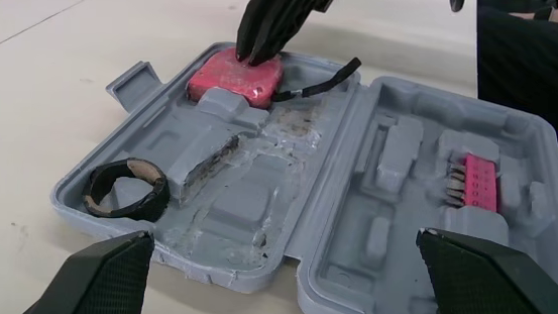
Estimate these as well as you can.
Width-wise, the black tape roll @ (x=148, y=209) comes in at 44 mm.
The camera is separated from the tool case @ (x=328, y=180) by 216 mm.
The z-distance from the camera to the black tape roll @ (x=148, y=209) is 203 mm.
